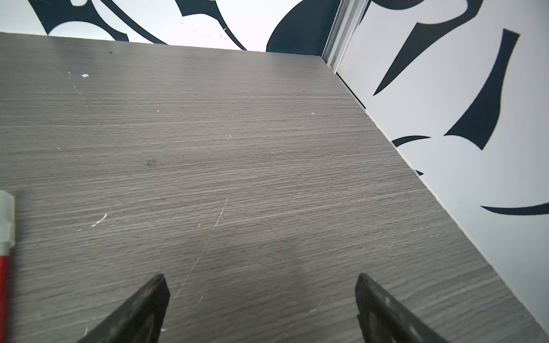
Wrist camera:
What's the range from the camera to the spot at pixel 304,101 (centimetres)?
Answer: 32.3 centimetres
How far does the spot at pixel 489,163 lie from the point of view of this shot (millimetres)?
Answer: 228 millimetres
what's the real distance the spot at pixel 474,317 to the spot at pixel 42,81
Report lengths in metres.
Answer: 0.513 metres
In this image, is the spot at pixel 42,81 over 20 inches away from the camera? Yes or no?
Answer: No
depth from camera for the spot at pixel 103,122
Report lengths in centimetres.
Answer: 21.8 centimetres
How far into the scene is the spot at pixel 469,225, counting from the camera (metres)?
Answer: 0.242 metres
